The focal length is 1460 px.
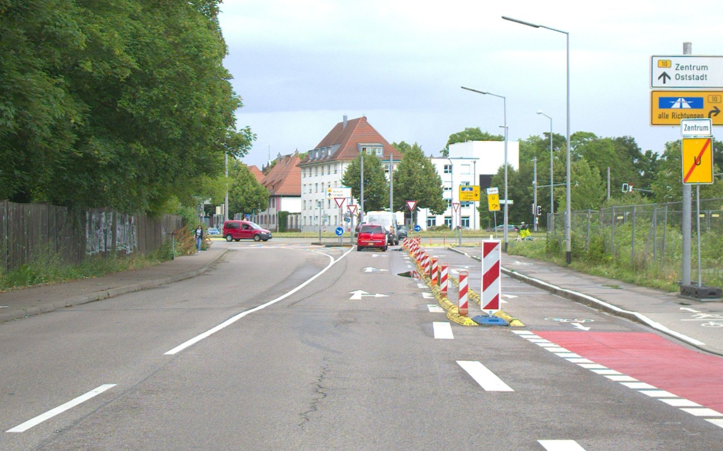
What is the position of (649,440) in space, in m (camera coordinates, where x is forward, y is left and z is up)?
(10.00, -1.97, -1.46)

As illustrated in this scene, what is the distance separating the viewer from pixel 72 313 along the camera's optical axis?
2329cm

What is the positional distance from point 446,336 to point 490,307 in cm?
677

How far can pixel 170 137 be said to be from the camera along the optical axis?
1586 inches

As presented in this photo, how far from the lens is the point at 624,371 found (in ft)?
48.4

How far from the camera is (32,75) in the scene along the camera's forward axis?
25.0 metres

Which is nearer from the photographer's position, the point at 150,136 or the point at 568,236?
the point at 150,136

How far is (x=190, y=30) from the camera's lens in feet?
133

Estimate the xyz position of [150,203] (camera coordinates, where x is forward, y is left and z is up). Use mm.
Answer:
(48119, 6959, 734)

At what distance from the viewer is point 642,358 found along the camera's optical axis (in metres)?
16.4

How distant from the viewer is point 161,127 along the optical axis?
38635mm

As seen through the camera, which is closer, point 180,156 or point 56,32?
point 56,32

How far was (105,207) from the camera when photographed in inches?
1725

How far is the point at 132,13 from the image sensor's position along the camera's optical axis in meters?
37.0

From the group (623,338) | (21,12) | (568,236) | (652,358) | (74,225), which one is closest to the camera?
(652,358)

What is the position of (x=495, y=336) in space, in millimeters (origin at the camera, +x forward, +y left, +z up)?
(19013, -1744, -1440)

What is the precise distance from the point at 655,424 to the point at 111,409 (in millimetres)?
4100

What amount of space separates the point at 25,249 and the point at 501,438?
85.8ft

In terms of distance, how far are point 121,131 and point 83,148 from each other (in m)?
1.12

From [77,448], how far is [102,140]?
93.4 ft

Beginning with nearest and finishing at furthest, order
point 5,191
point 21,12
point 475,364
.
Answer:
point 475,364 < point 21,12 < point 5,191

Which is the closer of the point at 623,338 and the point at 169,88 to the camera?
the point at 623,338

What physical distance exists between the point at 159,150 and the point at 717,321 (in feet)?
63.1
